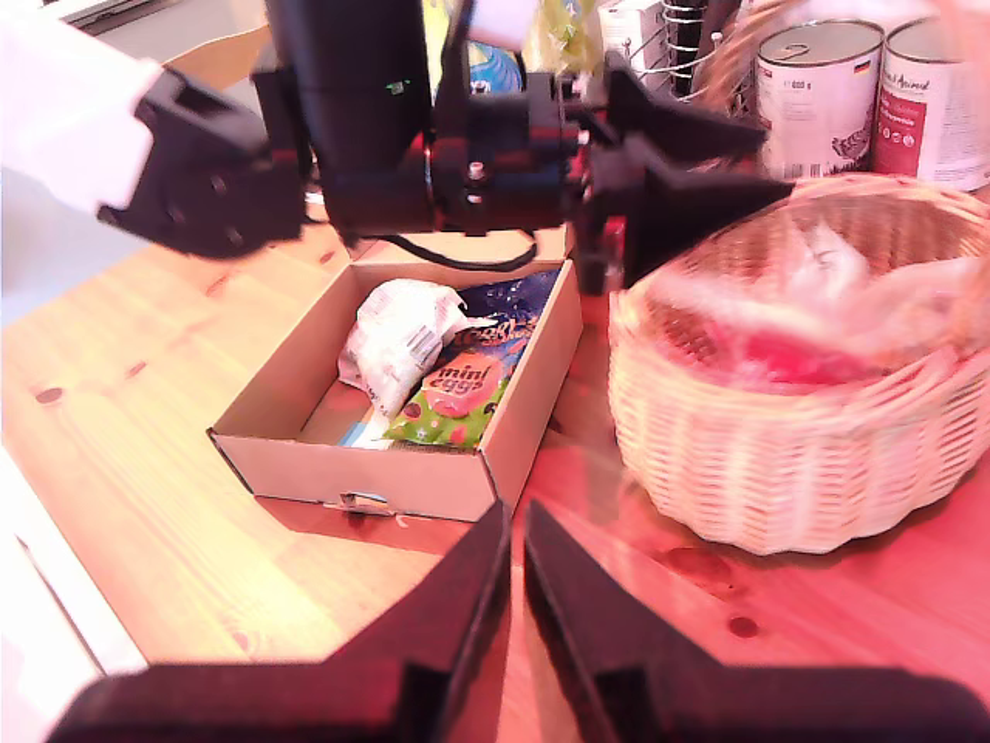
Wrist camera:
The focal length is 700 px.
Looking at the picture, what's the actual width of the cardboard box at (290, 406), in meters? ~0.210m
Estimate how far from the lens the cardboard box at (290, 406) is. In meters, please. ~0.519m
